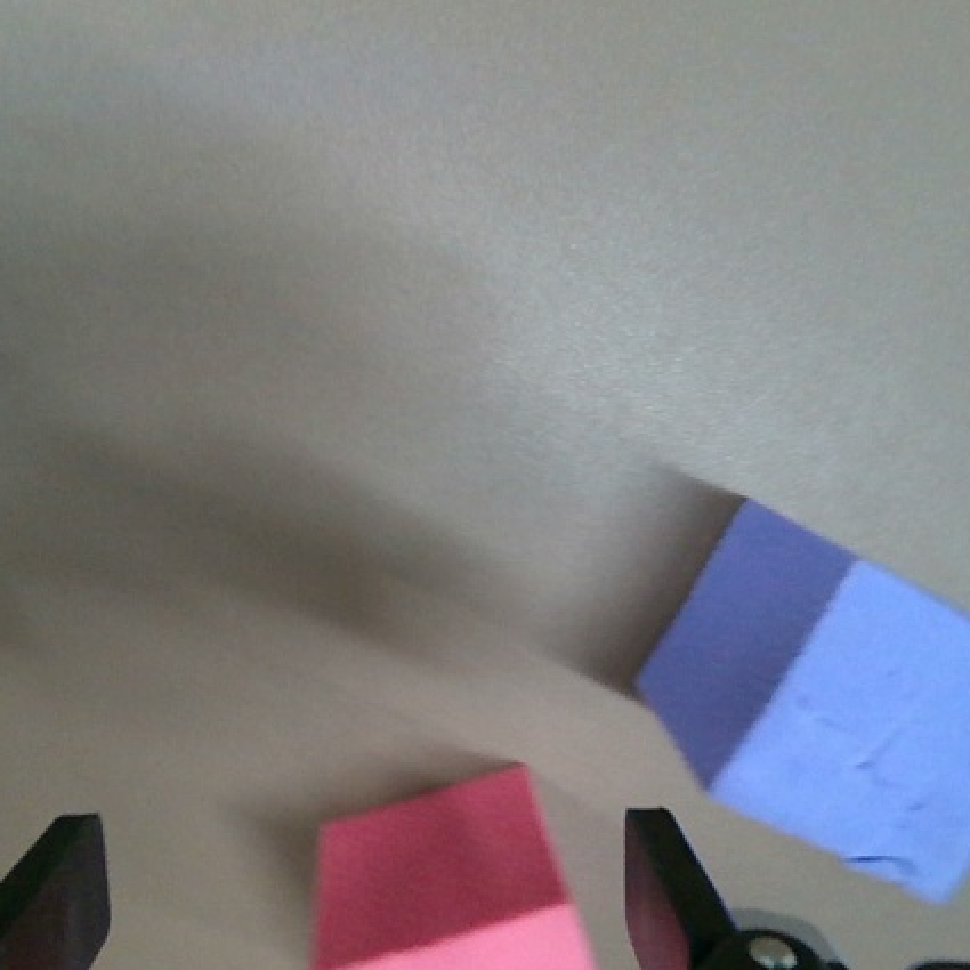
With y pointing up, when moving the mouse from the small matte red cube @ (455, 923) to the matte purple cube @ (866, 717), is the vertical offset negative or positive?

positive

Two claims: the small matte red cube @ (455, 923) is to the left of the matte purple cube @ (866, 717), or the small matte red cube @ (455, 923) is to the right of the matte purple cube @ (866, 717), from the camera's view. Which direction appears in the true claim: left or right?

left

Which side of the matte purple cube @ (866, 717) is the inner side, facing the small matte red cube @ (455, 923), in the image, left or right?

left

